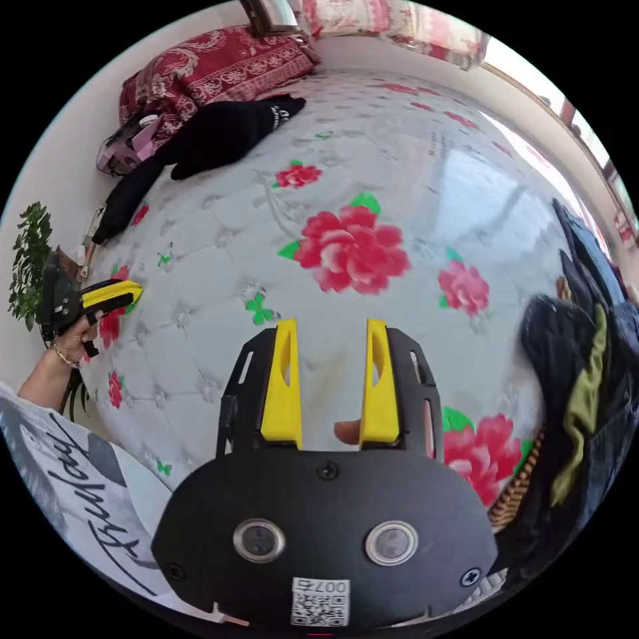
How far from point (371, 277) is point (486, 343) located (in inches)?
7.52

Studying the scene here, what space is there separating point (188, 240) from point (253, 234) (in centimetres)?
15.5

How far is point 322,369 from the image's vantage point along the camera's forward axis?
0.722 feet

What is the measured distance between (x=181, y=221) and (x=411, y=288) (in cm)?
48.0

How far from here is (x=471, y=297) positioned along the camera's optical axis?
0.216 m

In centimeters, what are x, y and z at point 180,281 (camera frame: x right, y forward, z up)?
(-24.9, 27.1, 7.9)

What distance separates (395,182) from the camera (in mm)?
266

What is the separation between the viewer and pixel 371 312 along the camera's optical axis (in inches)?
9.00

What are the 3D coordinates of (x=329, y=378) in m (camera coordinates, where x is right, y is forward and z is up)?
(0.011, 0.216, -0.062)

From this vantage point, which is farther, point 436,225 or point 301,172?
point 301,172

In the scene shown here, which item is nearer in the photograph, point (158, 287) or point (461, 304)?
point (461, 304)

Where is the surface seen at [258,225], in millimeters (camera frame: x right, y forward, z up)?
(-103, 276, 165)

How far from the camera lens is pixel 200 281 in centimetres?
26.4

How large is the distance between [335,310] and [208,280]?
0.207m

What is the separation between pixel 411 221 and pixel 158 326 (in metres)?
0.463

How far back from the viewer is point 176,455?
220 mm

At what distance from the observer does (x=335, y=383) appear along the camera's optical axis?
0.704 feet

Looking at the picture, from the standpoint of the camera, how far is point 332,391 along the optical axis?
21.1 centimetres

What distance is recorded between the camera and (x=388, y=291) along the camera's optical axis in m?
0.231

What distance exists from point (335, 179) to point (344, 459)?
0.385m

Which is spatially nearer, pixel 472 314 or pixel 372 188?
pixel 472 314
